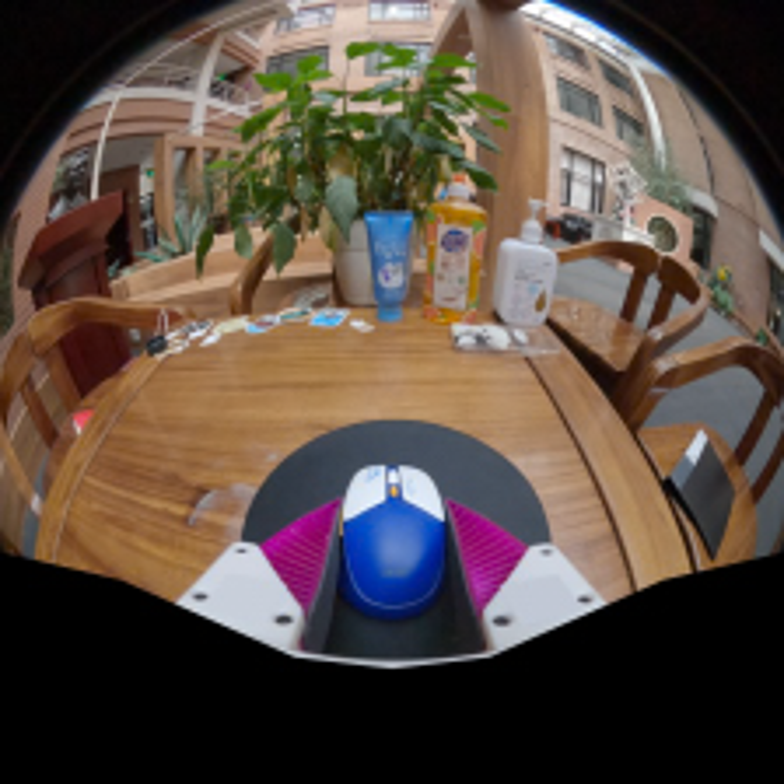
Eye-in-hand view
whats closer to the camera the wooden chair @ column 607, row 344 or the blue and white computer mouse the blue and white computer mouse
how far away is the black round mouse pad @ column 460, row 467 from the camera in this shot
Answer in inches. roughly 9.1 inches
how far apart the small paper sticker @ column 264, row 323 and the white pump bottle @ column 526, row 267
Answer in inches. roughly 15.9 inches
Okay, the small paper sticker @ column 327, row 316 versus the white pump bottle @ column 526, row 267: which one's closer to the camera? the white pump bottle
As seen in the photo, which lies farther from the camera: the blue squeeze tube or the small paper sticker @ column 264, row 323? the small paper sticker
